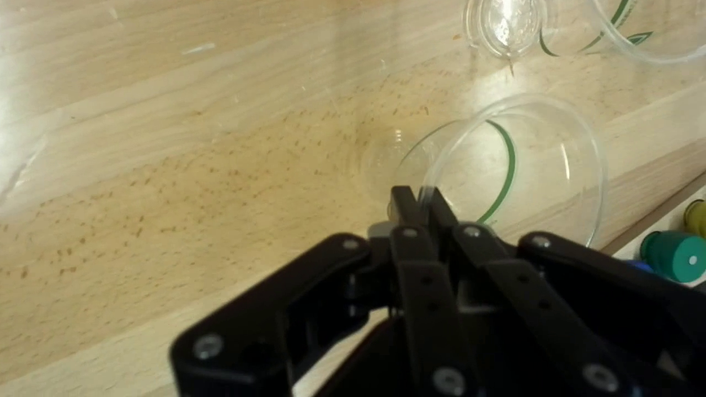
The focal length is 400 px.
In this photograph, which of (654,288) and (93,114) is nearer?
(654,288)

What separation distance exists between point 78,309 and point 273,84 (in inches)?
6.74

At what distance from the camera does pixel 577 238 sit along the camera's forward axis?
29.2 cm

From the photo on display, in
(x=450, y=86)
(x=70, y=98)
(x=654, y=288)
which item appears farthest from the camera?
(x=450, y=86)

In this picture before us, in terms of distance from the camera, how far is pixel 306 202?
251mm

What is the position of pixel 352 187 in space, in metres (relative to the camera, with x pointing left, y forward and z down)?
(0.001, 0.255, -0.008)

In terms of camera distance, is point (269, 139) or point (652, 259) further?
point (652, 259)

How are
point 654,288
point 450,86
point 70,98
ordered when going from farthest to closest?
point 450,86 → point 70,98 → point 654,288

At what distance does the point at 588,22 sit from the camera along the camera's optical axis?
277mm

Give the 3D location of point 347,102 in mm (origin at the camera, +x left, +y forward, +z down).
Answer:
(4, 250, -60)

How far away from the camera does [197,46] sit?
0.756ft

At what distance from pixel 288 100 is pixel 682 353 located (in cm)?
21.2

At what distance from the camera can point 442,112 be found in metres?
0.26

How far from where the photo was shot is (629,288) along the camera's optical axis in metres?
0.10

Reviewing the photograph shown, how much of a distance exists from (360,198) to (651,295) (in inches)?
6.89

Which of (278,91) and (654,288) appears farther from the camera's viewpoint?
(278,91)

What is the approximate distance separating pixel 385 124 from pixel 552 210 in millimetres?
136

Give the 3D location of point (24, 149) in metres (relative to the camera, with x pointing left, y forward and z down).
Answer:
(0.177, 0.218, -0.028)

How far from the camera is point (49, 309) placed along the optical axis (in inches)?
8.98

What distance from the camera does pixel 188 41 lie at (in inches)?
9.02

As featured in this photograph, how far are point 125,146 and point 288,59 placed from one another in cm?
10.5

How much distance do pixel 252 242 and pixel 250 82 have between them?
9.5cm

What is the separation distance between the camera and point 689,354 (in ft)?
0.29
